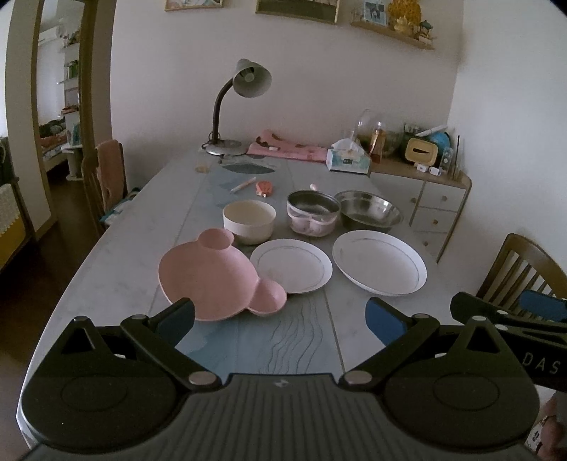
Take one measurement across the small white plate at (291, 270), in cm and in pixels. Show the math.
Actual size ≈ 15.4 cm
Edges: (260, 244), (325, 284)
Size in pixels = √((325 − 260)² + (284 − 244)²) = 76 px
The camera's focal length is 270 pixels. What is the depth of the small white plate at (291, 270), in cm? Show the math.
Depth = focal length × actual size / size in pixels = 270 × 15.4 / 76 = 54.7 cm
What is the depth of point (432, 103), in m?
1.18
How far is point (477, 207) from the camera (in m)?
1.05
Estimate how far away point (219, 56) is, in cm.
103.5
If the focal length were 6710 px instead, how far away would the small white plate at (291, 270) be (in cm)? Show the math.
Depth = focal length × actual size / size in pixels = 6710 × 15.4 / 76 = 1359.7 cm
